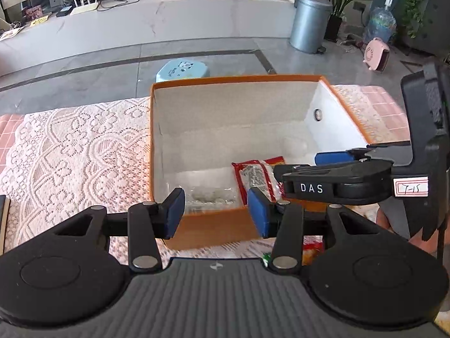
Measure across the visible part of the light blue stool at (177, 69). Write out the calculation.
Actual span ≈ 21.6 cm
Endpoints: (159, 71), (206, 66)
Span in pixels = sqrt((206 - 159)^2 + (71 - 66)^2) = 47 px
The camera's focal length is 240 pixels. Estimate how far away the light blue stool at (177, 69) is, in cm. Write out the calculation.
Distance from the camera = focal length * actual span / span in pixels = 240 * 21.6 / 47 = 110.3 cm
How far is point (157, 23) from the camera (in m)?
1.416
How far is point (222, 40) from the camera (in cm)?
156.0
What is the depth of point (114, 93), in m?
1.159
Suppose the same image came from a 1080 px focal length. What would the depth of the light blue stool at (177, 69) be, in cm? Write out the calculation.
Distance from the camera = focal length * actual span / span in pixels = 1080 * 21.6 / 47 = 496.3 cm
